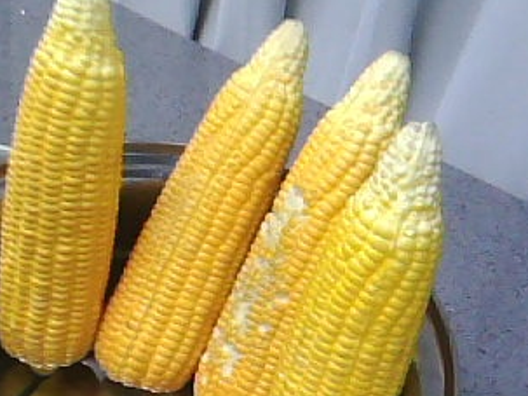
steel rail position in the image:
Not in view
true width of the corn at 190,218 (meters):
0.046
